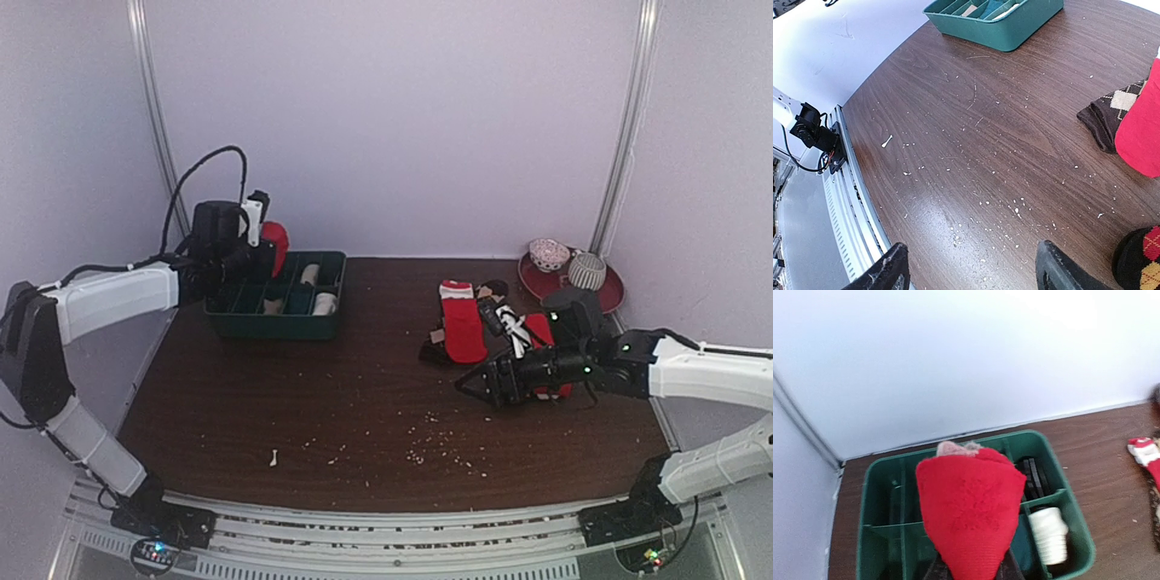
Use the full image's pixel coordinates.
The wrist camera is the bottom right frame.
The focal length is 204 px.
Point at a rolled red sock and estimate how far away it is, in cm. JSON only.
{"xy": [970, 510], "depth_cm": 7.4}
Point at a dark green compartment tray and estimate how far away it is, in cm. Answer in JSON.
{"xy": [882, 471], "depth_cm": 34.2}
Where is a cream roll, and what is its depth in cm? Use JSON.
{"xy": [1048, 534], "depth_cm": 24.1}
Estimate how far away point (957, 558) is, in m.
0.066
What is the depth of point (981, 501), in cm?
7.6
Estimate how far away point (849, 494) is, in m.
0.384
